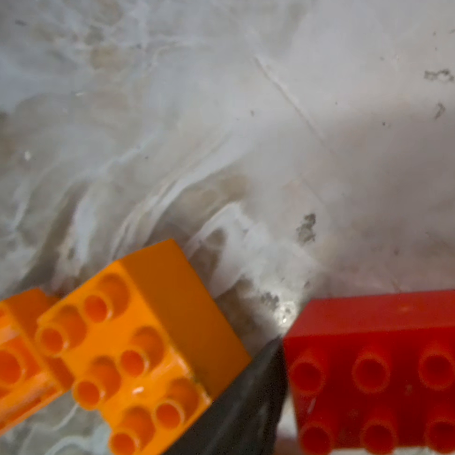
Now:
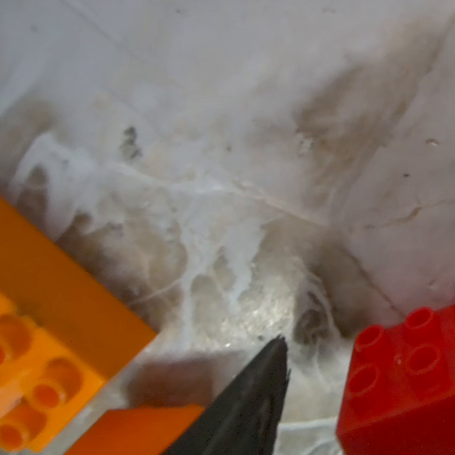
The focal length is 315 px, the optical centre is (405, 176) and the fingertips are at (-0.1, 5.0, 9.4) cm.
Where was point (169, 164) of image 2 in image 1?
[338, 254]
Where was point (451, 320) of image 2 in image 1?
out of view
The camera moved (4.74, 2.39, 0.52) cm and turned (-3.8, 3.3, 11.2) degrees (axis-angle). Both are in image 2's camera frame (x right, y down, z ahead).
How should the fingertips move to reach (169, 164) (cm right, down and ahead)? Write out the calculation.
Match in image 1: (338, 254)
Lens distortion: small
Without the rotation = (338, 254) rotated by (3.8, -3.3, -11.2) degrees = (335, 246)
Disparity in x = 335 - 169 = 166 px
Pixels from centre = 335 - 405 = -70 px
Depth = (focal length × move right - pixels from centre × move ahead) / disparity = (315 × 4.74 - (-70) × 0.52) / 166 = (1493.1 - (-36.4)) / 166 = 1529.5 / 166 = 9.2 cm
Right of the camera = (x - centre x) × depth / focal length = (169 - 405) × 9.2 / 315 = -6.9 cm
Down from the camera = (y - centre y) × depth / focal length = (164 - 176) × 9.2 / 315 = -0.4 cm
From the fingertips = (right, down, depth) - fingertips = (-6.9, -0.4, 9.2) - (-0.1, 5.0, 9.4) = (-6.8, -5.4, -0.2) cm
Is that point where the fingertips would close? no
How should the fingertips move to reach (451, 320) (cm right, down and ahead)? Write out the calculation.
Match in image 1: out of view, so can't triangulate
Depth ≈ 9.3 cm
Right of the camera ≈ 1.4 cm
Down from the camera ≈ 4.0 cm
From the fingertips = (right, down, depth) - fingertips = (1.4, 4.0, 9.3) - (-0.1, 5.0, 9.4) = (1.5, -1.0, -0.1) cm
Is that point where the fingertips would close? maybe
